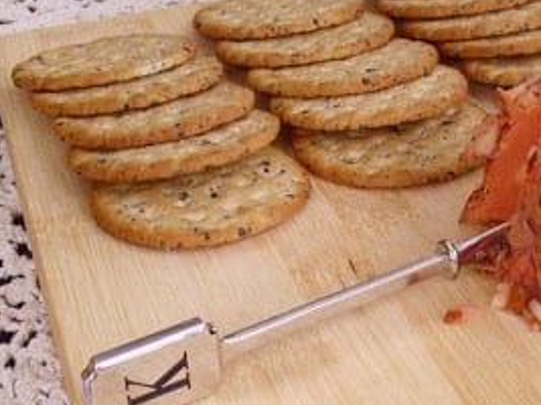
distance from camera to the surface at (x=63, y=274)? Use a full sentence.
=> Seen from the camera, the surface at (x=63, y=274) lies at a depth of 0.659 meters.
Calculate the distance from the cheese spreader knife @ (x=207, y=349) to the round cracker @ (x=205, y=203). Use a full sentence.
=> The distance from the cheese spreader knife @ (x=207, y=349) to the round cracker @ (x=205, y=203) is 0.088 meters.
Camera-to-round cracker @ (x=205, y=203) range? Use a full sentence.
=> In this image, the depth of the round cracker @ (x=205, y=203) is roughly 0.681 meters.
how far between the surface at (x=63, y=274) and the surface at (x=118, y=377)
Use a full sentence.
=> The distance from the surface at (x=63, y=274) to the surface at (x=118, y=377) is 0.078 meters.
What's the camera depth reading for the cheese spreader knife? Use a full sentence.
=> In camera coordinates, the cheese spreader knife has a depth of 0.605 meters.
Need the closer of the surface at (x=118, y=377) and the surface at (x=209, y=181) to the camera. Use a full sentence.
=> In the comparison between the surface at (x=118, y=377) and the surface at (x=209, y=181), the closer to the camera is the surface at (x=118, y=377).
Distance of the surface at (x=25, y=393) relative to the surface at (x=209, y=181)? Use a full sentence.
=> In the real scene, the surface at (x=209, y=181) and the surface at (x=25, y=393) are separated by 0.100 meters, point to point.
